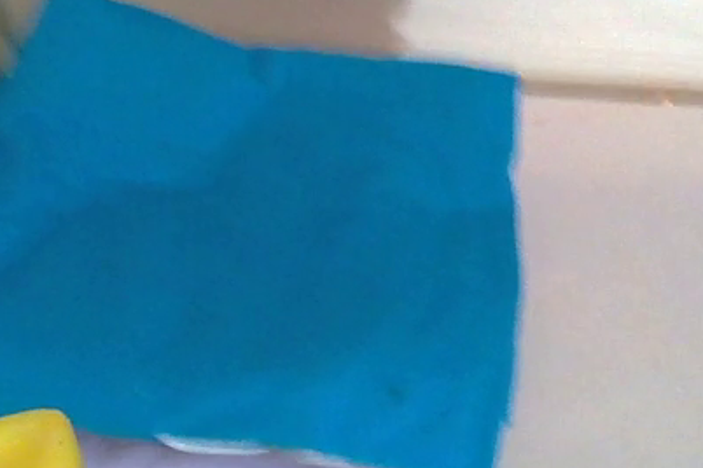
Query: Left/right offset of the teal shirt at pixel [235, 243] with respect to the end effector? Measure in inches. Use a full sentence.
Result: Lining my fingers up with the teal shirt takes a sideways move of 3.0 inches to the left.
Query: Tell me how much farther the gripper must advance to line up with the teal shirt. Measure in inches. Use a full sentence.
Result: Looking down the gripper's axis, the fingertips are behind the teal shirt by 7.0 inches.
